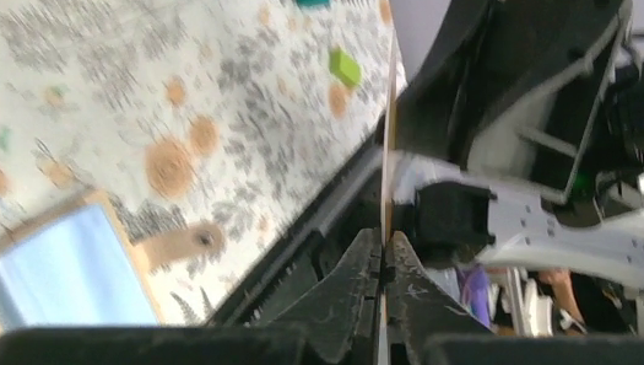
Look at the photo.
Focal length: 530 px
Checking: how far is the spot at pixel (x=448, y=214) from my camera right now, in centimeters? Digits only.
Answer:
51.0
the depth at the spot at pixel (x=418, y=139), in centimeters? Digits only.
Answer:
22.3
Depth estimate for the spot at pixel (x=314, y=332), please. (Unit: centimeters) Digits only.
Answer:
7.8
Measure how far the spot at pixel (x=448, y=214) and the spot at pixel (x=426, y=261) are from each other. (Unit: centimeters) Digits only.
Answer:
5.5
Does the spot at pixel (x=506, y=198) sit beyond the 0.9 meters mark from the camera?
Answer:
No
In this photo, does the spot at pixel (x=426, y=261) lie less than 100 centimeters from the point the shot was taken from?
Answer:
Yes
